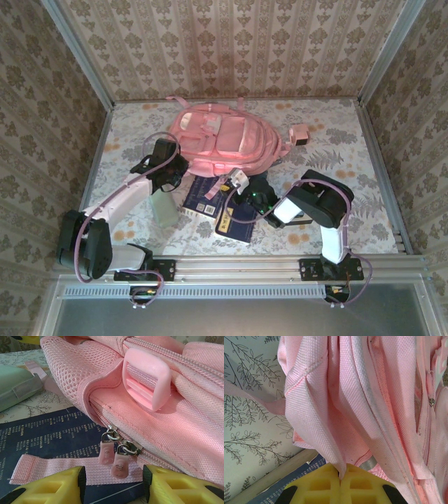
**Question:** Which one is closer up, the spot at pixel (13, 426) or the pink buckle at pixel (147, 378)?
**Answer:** pink buckle at pixel (147, 378)

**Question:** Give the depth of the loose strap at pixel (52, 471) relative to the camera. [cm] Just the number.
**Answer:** 12.5

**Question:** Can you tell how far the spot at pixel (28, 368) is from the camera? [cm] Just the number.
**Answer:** 33.7

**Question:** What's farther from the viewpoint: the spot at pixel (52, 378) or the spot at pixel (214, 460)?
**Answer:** spot at pixel (52, 378)

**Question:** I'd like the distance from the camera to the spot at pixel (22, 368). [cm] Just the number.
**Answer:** 22.8

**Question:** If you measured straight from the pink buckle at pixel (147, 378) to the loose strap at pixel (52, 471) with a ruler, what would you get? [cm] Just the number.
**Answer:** 11.4

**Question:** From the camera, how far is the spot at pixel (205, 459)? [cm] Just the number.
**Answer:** 7.1

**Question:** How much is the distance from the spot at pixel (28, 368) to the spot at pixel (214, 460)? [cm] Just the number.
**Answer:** 40.4

